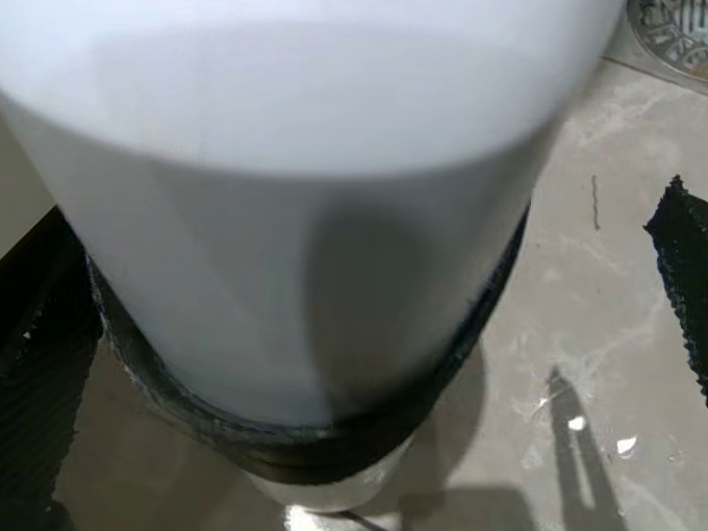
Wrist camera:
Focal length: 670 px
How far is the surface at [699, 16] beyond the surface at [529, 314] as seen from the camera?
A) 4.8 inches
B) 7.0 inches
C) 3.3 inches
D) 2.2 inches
D

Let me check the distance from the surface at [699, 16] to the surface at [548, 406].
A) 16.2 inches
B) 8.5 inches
B

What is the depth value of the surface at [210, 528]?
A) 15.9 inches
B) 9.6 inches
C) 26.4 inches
B

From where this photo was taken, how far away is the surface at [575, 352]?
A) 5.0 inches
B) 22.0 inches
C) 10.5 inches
C

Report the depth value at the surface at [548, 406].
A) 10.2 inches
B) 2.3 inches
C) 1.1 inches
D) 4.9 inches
A

